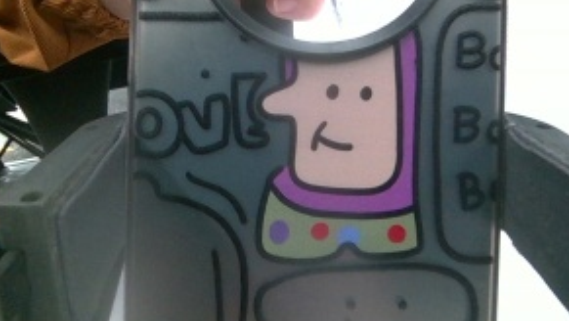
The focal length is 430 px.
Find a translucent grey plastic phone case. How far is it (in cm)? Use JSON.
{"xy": [319, 167], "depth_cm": 8.0}
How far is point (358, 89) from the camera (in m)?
0.085
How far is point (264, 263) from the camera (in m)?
0.082
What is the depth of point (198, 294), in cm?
8.3
